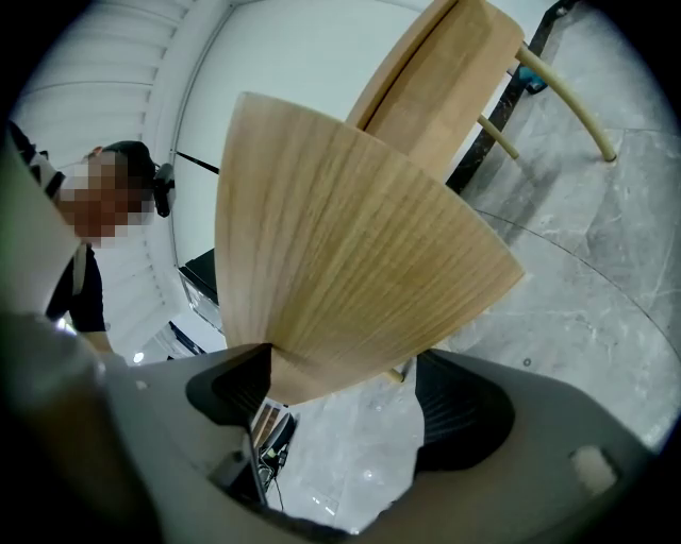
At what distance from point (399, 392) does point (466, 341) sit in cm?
25.8

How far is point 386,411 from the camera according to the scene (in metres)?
0.400

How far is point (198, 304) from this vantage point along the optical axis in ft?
2.339

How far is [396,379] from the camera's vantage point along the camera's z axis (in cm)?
42.9

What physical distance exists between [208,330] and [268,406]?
161.7 cm

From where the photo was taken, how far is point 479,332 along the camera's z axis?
0.303 metres

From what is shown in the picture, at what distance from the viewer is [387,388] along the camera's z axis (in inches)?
18.46

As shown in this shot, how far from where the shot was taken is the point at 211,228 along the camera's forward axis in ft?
4.554

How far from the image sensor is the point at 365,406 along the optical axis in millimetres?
502

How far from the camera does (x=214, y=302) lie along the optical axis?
630 millimetres

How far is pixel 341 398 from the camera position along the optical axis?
0.687m

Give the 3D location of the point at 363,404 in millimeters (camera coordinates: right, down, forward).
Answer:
(81, 532, 521)

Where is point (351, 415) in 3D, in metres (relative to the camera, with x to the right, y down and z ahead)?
(0.037, 0.611, 0.531)

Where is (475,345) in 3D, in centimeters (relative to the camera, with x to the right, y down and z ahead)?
(30.8, 17.9, 29.2)
